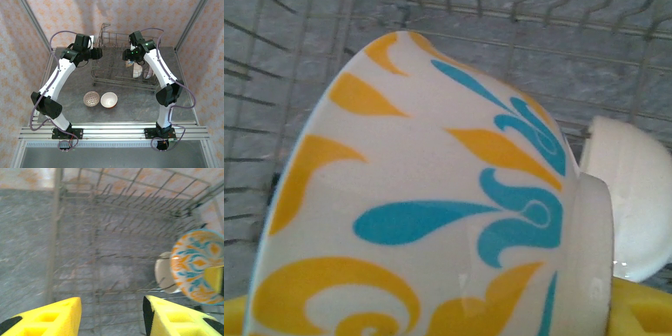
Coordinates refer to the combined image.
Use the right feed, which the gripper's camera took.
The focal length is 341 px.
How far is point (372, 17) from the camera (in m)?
0.367
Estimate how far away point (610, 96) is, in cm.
31.1
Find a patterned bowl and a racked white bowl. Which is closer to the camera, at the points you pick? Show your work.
Patterned bowl: at (427, 213), depth ≈ 5.4 cm
Racked white bowl: at (640, 204), depth ≈ 17.7 cm
Comparison: 5.4 < 17.7
Closer to the camera: patterned bowl
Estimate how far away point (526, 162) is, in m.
0.064
